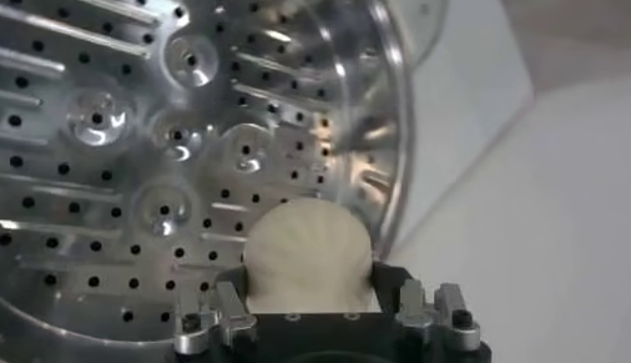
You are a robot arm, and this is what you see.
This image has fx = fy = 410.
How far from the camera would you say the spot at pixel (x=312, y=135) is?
About 33 centimeters.
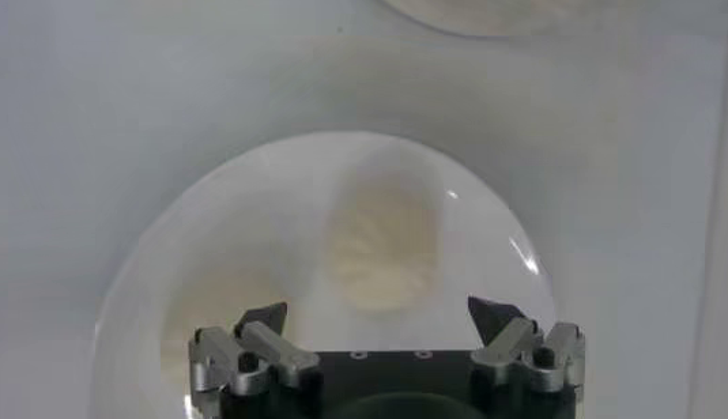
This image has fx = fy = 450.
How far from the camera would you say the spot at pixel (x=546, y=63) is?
About 37 centimeters.
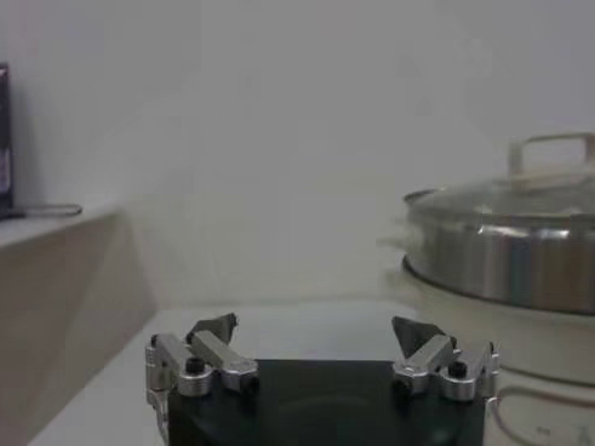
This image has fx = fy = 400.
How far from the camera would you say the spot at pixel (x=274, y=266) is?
About 76 centimeters.
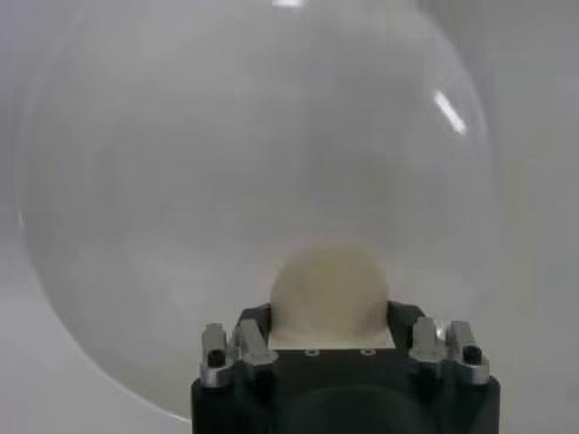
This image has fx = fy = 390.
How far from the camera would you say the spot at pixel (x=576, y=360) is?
About 35 centimeters.
